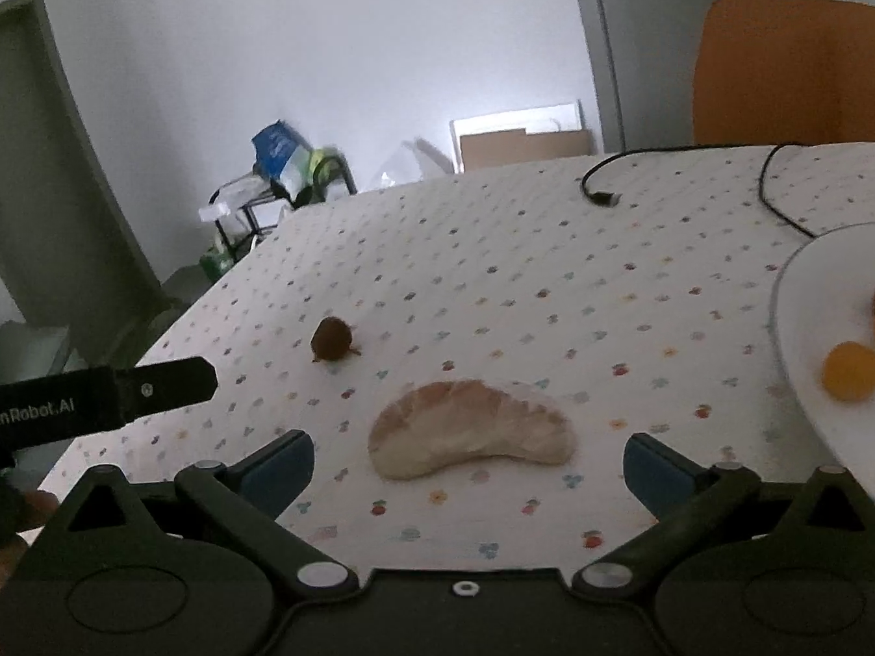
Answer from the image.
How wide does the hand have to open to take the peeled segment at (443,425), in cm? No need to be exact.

About 3 cm across.

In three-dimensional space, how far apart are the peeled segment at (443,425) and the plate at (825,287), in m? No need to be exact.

My estimate is 0.19 m.

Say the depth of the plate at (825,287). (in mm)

181 mm or so.

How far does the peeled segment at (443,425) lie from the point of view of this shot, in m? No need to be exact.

I'd say 0.20 m.

